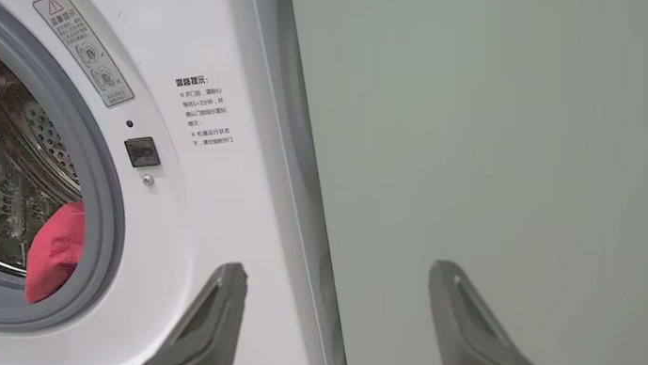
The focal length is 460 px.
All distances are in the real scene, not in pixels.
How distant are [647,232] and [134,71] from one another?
413mm

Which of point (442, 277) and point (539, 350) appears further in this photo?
point (539, 350)

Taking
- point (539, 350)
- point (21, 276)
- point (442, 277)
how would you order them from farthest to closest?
point (21, 276)
point (539, 350)
point (442, 277)

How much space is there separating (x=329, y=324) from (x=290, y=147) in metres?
0.18

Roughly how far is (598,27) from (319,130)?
7.75 inches

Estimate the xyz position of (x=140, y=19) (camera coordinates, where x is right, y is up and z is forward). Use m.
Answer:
(-0.121, 0.107, 0.321)

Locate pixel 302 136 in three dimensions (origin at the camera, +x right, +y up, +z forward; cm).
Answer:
(-1.7, 3.4, 36.5)

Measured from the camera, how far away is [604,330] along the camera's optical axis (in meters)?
0.39

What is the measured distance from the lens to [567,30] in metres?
0.31

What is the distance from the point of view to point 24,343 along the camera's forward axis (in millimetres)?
487

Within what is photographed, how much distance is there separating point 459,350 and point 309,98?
0.28 metres

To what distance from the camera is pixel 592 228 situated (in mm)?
355

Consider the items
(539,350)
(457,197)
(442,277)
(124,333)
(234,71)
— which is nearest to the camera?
(442,277)

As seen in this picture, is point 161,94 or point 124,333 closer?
point 161,94

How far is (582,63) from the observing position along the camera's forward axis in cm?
31.3

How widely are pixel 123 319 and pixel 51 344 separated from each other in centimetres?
10.5

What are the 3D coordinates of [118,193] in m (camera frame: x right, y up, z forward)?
(-0.177, -0.010, 0.402)

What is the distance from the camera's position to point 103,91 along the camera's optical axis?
36.5 centimetres

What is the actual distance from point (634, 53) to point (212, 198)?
315mm

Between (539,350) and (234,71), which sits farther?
(539,350)

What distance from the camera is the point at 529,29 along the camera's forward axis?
0.31 metres

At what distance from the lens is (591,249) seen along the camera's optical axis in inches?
14.28

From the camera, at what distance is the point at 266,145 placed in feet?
1.15
